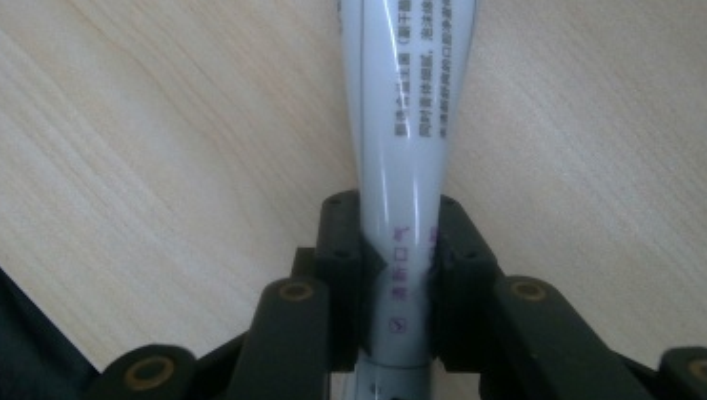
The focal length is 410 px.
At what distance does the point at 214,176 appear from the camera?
0.377 ft

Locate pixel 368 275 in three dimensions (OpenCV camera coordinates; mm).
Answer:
(3, 15, 83)

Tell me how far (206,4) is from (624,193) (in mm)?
121

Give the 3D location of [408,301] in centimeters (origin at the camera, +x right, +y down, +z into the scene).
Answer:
(1.1, 2.0, 8.2)

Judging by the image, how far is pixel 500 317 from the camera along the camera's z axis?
0.07 meters

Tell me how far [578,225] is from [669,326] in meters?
0.04

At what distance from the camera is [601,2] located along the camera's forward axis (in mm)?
103

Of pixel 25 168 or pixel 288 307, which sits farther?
pixel 25 168

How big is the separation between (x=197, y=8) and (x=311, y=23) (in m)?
0.03

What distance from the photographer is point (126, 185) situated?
11.7 cm

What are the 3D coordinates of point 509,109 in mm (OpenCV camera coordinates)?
(41, -24, 108)

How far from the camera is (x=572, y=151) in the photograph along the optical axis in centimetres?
10.8

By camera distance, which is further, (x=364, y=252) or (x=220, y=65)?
(x=220, y=65)

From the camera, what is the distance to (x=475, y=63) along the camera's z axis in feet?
0.35

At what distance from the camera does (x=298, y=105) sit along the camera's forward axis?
111 mm

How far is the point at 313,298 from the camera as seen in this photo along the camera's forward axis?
0.07 m

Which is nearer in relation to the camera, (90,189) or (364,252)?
(364,252)

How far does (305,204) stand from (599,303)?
3.34 inches

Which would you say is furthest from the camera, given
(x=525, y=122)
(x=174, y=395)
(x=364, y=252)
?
(x=525, y=122)

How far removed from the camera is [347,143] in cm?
11.2

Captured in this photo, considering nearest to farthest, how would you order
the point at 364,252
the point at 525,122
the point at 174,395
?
the point at 174,395, the point at 364,252, the point at 525,122

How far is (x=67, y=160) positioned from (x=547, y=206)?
135mm

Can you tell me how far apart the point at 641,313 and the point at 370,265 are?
83mm
